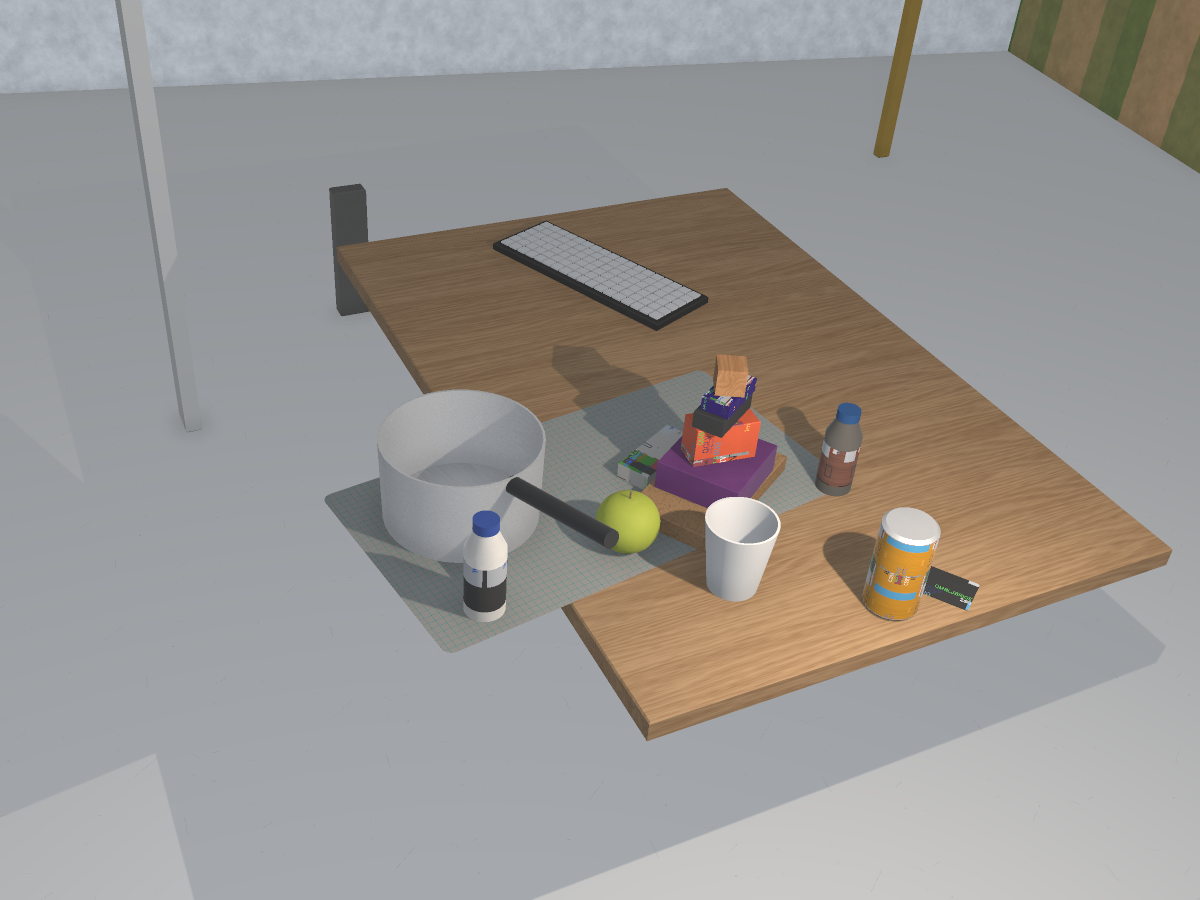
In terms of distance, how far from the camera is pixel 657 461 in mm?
1653

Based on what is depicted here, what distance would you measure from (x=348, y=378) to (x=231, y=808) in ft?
4.229

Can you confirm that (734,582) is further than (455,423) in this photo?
No

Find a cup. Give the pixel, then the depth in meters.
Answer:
(737, 560), 1.434 meters

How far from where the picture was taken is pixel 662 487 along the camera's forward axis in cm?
160.0

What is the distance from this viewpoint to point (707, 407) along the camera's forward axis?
1.533m

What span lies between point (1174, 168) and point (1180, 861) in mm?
3172

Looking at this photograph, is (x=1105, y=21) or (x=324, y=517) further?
(x=1105, y=21)

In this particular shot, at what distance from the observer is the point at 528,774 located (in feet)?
7.176

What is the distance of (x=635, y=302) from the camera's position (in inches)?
78.63

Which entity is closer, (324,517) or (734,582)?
(734,582)

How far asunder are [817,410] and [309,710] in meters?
1.079

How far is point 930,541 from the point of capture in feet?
4.618

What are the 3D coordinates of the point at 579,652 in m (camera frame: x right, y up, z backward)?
(-0.039, -0.387, -2.430)

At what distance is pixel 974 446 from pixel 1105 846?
842 millimetres

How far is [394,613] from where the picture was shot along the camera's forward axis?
2480mm

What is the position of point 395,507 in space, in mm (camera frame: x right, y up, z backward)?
(-240, -68, -1492)

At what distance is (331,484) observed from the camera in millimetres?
2788

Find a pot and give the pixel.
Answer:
(467, 456)
